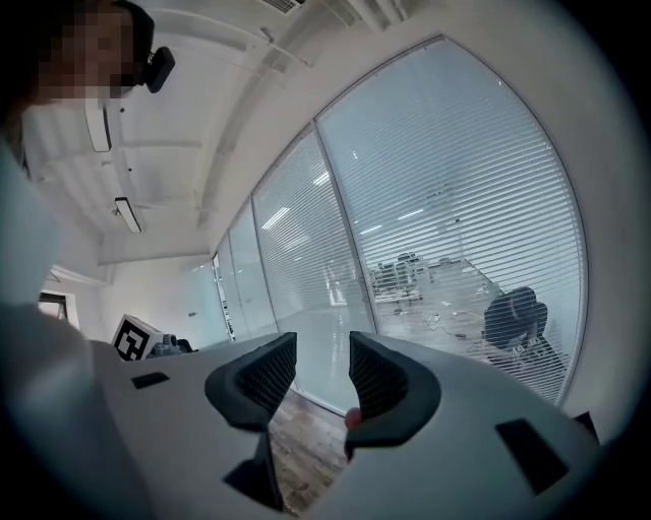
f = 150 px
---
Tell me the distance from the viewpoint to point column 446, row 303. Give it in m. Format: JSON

{"result_m": 0.566}

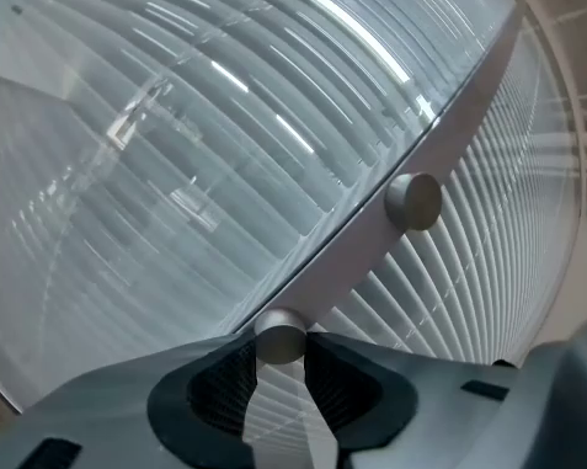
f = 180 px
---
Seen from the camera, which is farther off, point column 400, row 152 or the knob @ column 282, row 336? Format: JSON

{"result": "point column 400, row 152"}

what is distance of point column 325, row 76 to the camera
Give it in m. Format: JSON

{"result_m": 0.106}

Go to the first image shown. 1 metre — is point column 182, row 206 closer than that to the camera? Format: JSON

{"result": false}

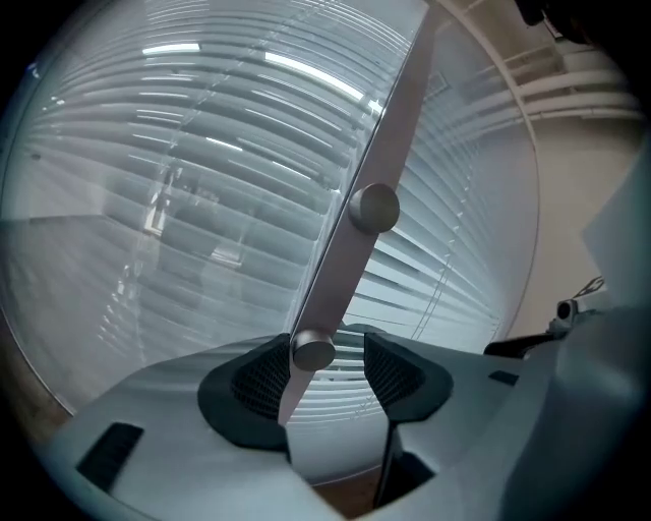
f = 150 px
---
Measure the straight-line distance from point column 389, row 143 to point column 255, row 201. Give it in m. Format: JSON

{"result_m": 0.114}

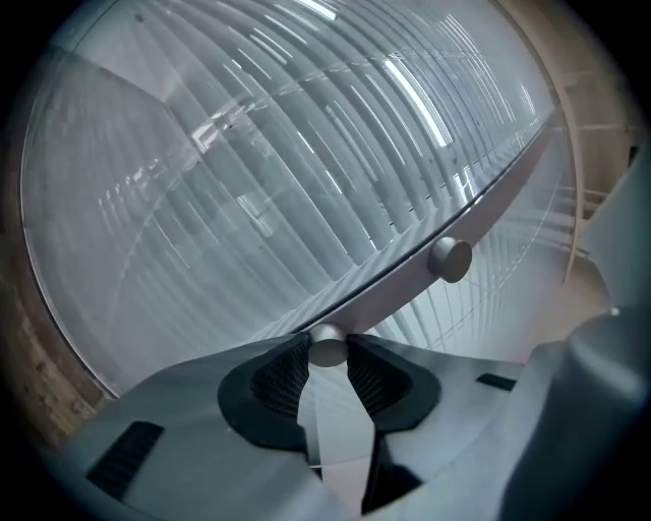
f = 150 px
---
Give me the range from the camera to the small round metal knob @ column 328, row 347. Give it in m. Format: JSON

{"result_m": 0.092}

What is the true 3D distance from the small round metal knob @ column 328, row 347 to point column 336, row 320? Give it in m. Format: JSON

{"result_m": 0.019}

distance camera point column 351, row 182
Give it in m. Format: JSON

{"result_m": 0.104}

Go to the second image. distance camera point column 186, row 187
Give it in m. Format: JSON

{"result_m": 0.102}

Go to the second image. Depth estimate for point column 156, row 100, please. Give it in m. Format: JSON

{"result_m": 0.087}

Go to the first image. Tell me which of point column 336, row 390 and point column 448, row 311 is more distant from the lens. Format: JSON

{"result": "point column 336, row 390"}

